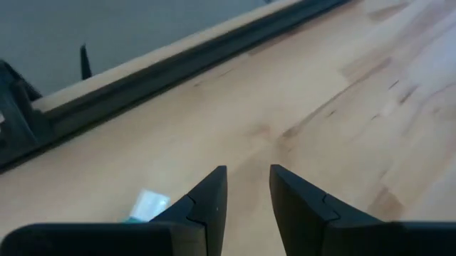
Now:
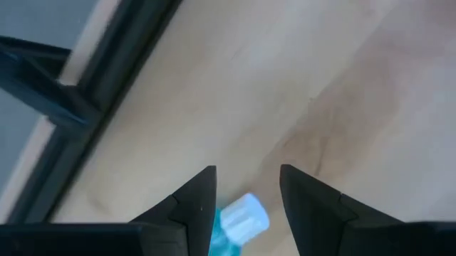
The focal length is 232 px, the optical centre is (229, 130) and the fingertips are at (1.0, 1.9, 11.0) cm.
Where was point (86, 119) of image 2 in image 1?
[37, 138]
